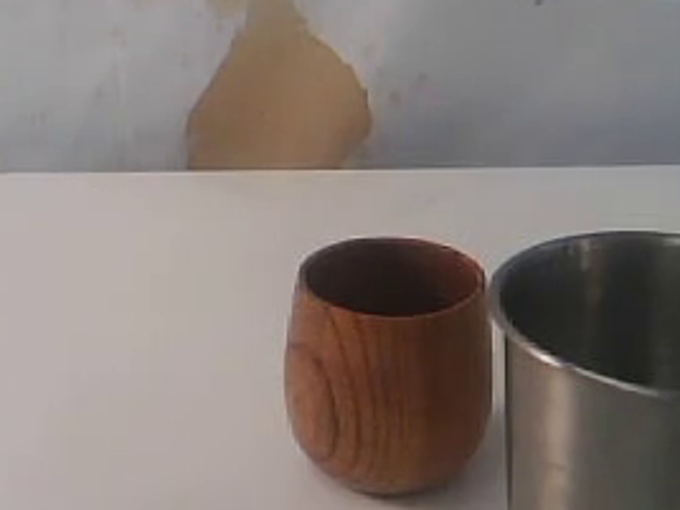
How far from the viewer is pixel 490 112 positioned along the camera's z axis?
0.754m

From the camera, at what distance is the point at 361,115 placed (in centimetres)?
74.6

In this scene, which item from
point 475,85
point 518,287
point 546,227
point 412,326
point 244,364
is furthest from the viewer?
point 475,85

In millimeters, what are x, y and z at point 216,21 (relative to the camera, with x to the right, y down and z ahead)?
(-70, -134, 713)

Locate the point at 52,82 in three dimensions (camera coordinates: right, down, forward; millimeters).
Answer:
(-169, -102, 720)

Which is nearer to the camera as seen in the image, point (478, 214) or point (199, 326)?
point (199, 326)

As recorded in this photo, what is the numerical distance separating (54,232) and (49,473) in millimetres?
216

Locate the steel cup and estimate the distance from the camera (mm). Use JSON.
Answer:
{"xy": [668, 465], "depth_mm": 307}

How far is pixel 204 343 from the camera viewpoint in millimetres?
544

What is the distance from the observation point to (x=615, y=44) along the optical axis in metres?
0.741

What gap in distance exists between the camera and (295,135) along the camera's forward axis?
74.8cm

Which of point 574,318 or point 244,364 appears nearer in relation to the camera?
point 574,318

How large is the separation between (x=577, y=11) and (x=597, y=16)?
0.012m

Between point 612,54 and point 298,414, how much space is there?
15.13 inches

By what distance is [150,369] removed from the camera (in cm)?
52.3

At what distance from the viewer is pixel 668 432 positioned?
0.302m

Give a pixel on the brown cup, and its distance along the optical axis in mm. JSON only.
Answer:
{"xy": [386, 364], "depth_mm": 412}

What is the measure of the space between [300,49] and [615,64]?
0.589 feet

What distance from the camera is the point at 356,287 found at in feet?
1.502
